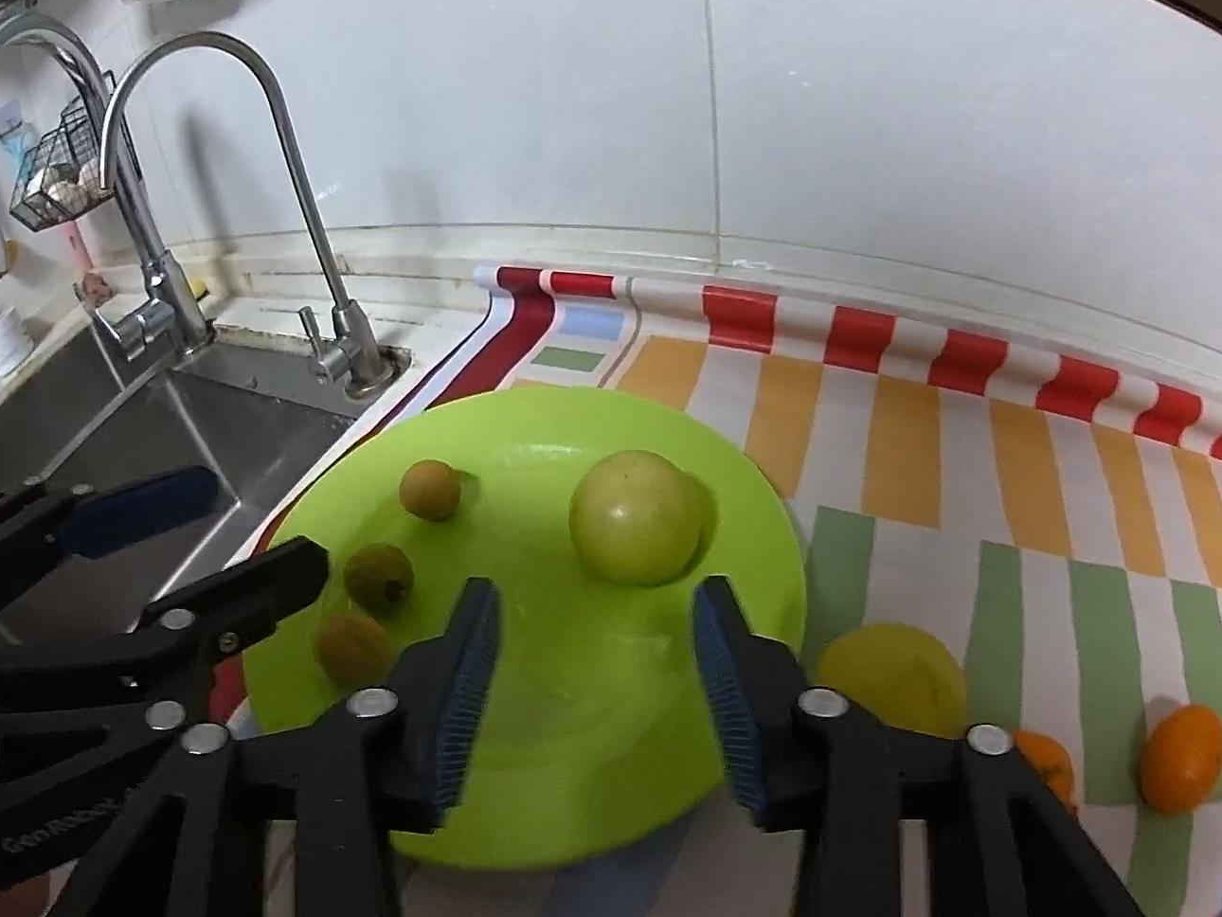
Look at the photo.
- I want to know how far the large yellow-green round fruit at (637, 512) is from the brown fruit at (432, 486). Roughly is fine. Write numbers in words.
- Ten centimetres
- Is the large yellow-green round fruit at (637, 512) more than 11 centimetres in width? Return a boolean.
- False
- I want to know how far the brown fruit at (432, 486) is from the camera. Roughly is fine. Write numbers in words.
- Twenty-four centimetres
- Which of the large yellow-green round fruit at (637, 512) or the lime-green plate at (595, 738) is the shorter distance from the camera?
- The lime-green plate
